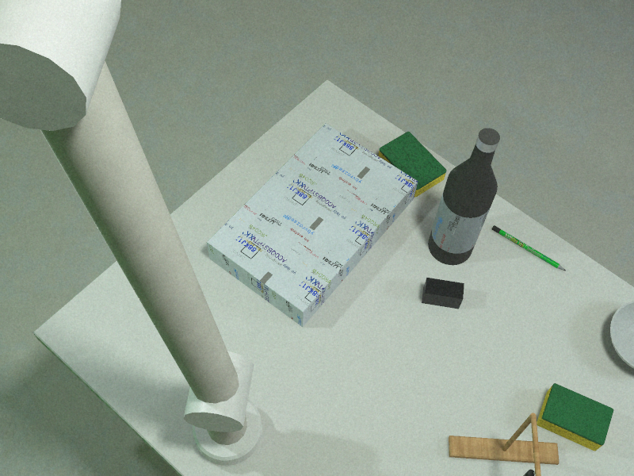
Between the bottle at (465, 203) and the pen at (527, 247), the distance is 0.2 metres.
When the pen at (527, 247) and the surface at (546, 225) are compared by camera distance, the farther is the surface at (546, 225).
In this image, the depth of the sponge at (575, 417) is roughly 1.1 metres.
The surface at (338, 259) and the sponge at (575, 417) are 0.4 metres apart.
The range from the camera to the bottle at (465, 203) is 1.2 metres.
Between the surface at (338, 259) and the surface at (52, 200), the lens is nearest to the surface at (338, 259).
